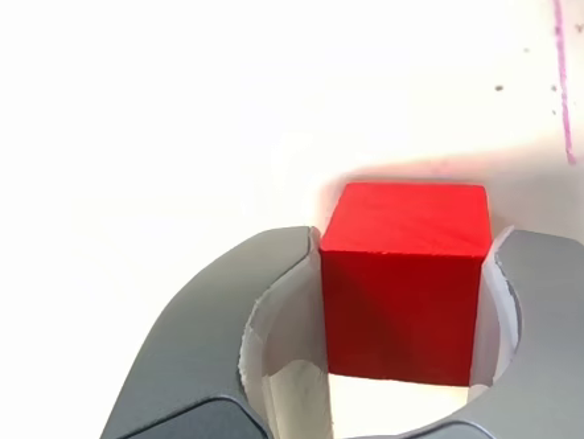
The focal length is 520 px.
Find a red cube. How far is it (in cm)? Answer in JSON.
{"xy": [375, 306], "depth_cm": 12.1}
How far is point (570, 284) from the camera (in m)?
0.086
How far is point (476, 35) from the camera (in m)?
0.129
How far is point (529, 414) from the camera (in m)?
0.065
